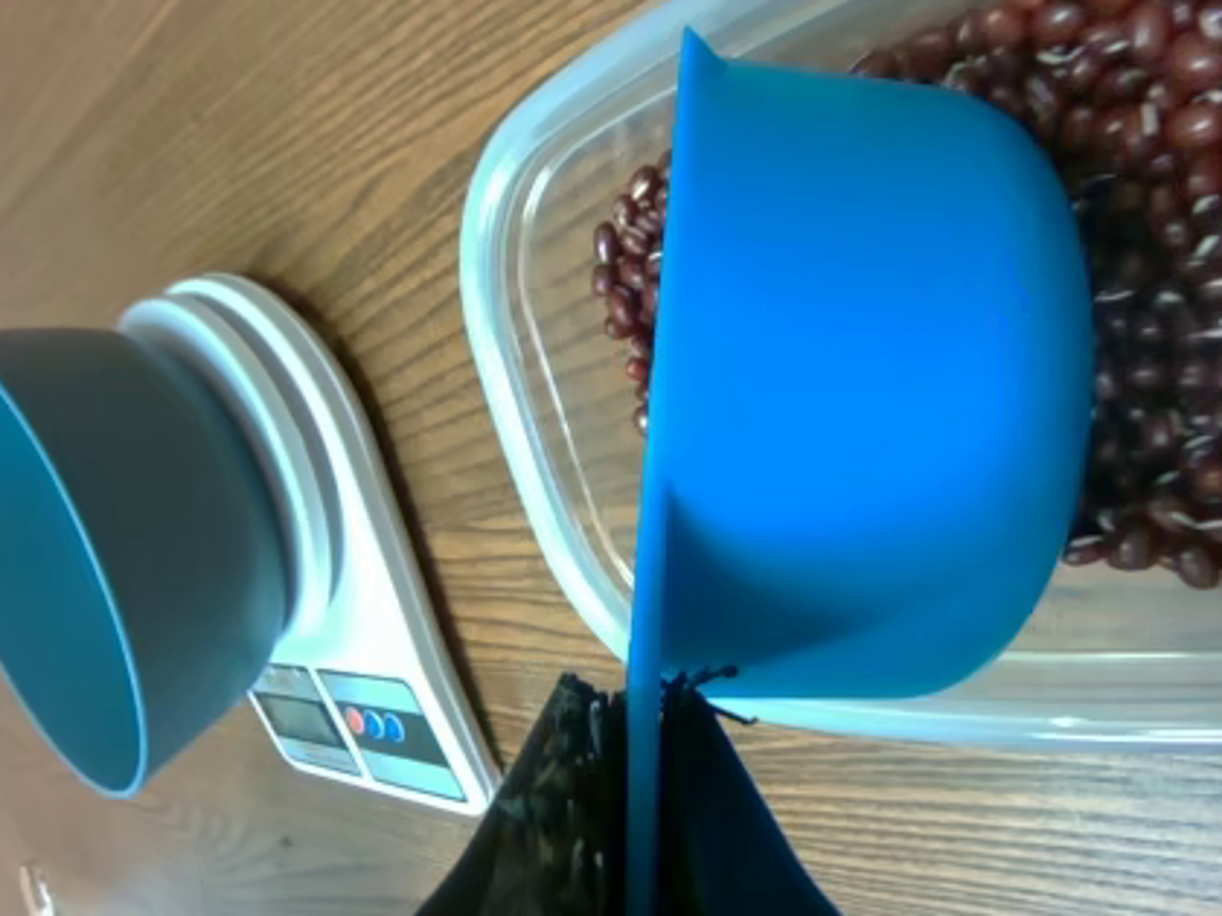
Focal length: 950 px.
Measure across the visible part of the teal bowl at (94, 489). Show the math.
Physical size: about 13.9 cm
Edge pixels: (23, 328), (197, 735)
Size in pixels = sqrt((197 - 23)^2 + (735 - 328)^2) = 443 px
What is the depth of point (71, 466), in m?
0.262
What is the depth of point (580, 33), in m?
0.238
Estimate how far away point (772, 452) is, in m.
0.098
